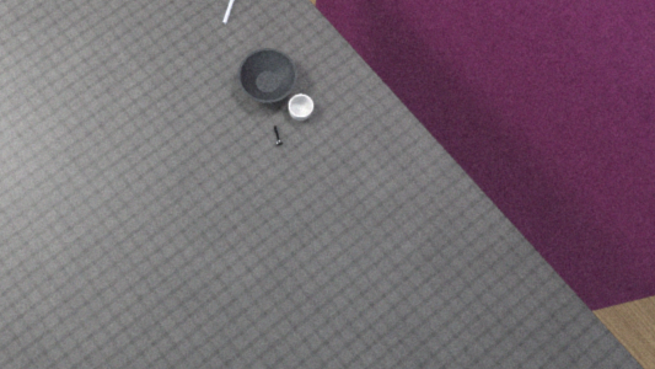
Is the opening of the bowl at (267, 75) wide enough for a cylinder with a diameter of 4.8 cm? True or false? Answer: true
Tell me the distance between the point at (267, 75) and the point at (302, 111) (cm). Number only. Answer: 7.4
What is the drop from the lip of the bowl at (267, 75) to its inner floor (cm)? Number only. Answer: 2.1
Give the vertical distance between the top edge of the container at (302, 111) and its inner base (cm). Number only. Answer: 1.5
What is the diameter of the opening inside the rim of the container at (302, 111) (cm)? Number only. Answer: 3.0
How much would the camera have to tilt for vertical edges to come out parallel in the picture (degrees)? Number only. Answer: 72
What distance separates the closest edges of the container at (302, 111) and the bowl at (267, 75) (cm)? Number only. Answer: 0.8
